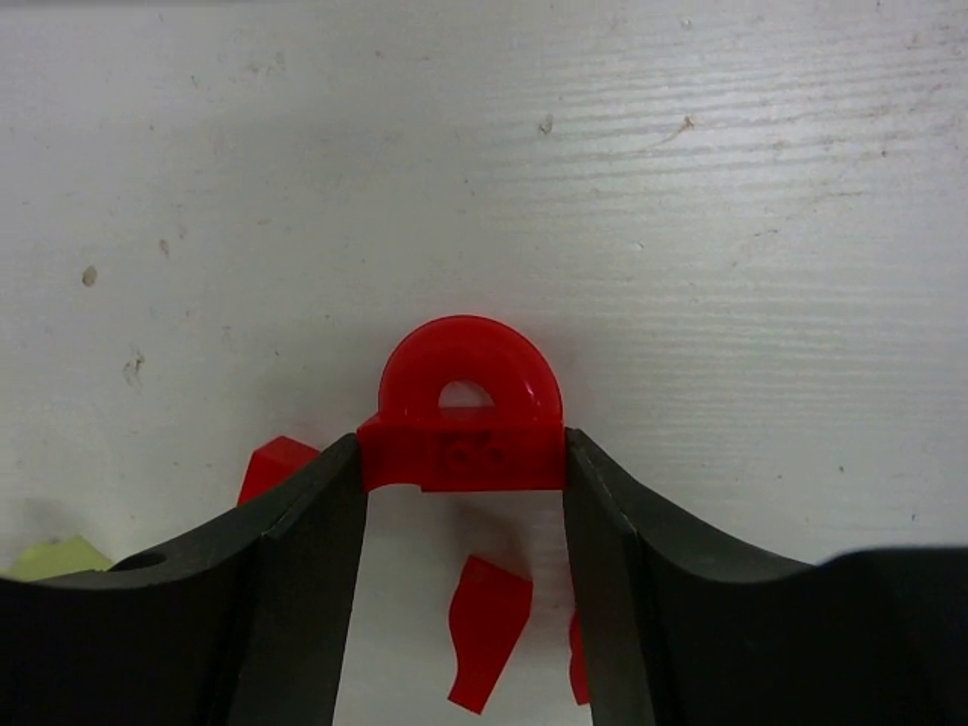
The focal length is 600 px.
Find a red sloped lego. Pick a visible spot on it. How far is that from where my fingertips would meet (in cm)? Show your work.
Where the fingertips would meet: pixel (466, 444), depth ~ 14.9 cm
Red sloped lego: pixel (492, 598), depth ~ 14.8 cm
Ahead = object depth - fingertip depth = 14.8 - 14.9 = -0.1 cm
Right of the fingertips ~ 0.7 cm
Down from the fingertips ~ 3.8 cm
Straight-line distance = sqrt(ahead**2 + right**2 + down**2) = sqrt((-0.1)**2 + 0.7**2 + 3.8**2) = 3.9 cm
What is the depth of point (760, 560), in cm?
6.9
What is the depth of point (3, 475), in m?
0.177
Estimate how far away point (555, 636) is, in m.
0.161
